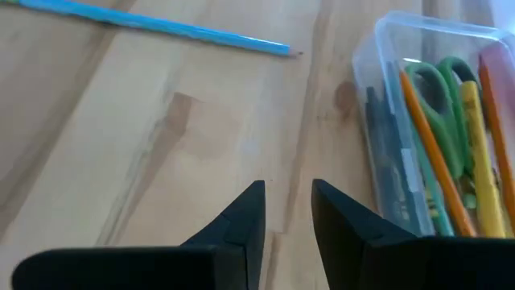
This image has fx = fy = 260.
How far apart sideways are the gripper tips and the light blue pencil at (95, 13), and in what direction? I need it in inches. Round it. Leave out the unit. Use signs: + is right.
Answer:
-4
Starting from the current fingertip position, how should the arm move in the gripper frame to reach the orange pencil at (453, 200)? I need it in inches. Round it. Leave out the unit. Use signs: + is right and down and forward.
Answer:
(5, 2, 2)
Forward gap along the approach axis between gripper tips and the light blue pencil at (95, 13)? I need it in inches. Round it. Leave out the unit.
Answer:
3
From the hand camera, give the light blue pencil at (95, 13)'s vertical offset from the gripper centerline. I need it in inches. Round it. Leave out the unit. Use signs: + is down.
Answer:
-3
